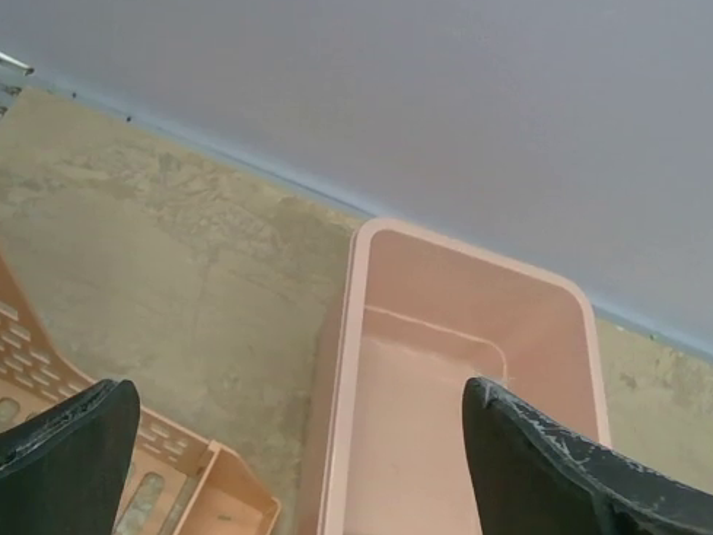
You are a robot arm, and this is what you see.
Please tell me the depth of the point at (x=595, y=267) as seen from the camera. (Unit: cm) 71.4cm
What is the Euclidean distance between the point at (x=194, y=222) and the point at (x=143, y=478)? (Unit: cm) 24.1cm
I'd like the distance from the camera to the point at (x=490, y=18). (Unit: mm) 499mm
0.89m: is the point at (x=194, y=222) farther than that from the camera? nope
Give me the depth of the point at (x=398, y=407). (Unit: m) 0.568m
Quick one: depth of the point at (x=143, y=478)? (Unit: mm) 450mm
